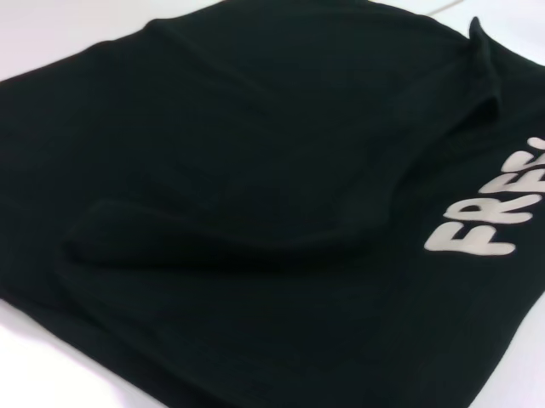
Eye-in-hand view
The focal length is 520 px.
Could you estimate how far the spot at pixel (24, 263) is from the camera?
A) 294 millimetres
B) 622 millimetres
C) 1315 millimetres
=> A)
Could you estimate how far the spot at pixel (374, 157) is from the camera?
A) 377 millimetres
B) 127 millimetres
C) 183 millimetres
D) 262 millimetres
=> A)
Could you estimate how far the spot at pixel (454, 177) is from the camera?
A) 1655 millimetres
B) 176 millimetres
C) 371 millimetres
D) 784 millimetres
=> C)
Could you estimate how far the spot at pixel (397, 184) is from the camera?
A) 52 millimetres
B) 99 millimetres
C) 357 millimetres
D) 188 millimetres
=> C)
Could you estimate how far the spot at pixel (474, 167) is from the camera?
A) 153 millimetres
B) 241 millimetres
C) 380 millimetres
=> C)
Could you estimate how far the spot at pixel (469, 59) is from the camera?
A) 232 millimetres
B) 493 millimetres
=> B)
